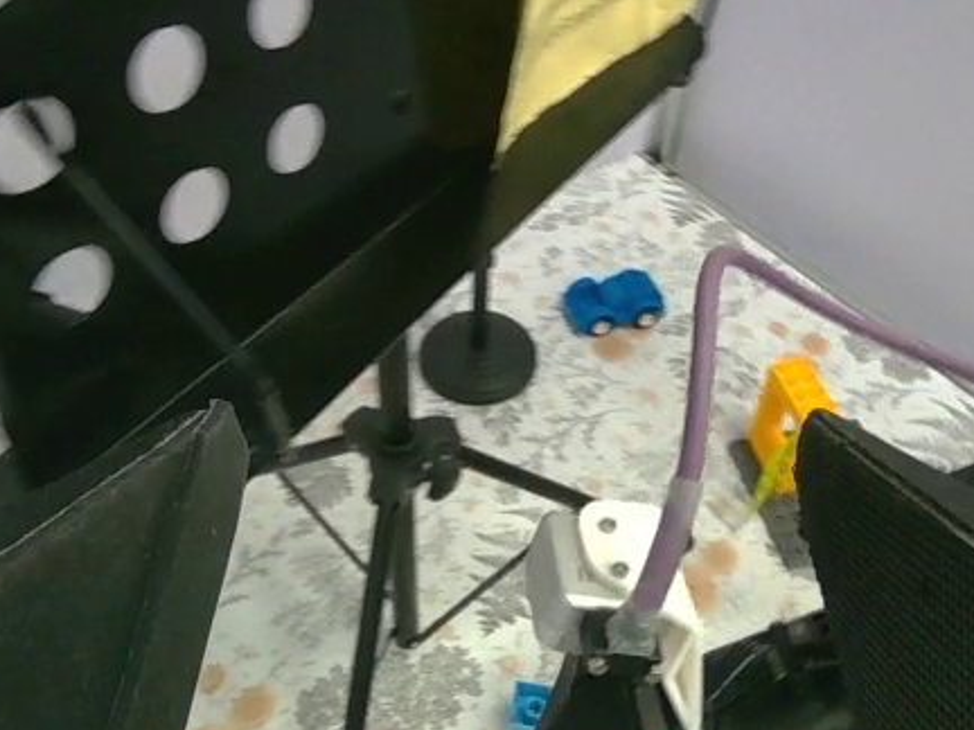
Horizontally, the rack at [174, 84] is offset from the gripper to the left.
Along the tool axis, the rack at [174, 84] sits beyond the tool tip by one hundred nineteen millimetres.
